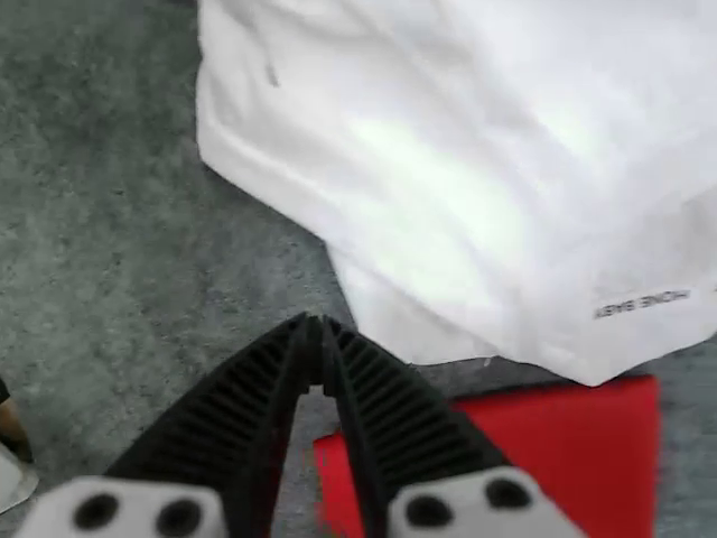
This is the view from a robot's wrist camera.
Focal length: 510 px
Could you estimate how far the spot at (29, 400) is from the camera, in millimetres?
Estimated at 240mm.
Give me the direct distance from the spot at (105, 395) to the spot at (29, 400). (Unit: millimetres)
About 39mm, straight-line.
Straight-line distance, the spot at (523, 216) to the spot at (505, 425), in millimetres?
It's about 92mm.
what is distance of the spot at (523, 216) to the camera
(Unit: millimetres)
That's 163mm.
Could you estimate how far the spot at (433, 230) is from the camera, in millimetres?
Its depth is about 168mm.
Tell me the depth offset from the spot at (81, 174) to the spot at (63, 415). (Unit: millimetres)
62mm behind.
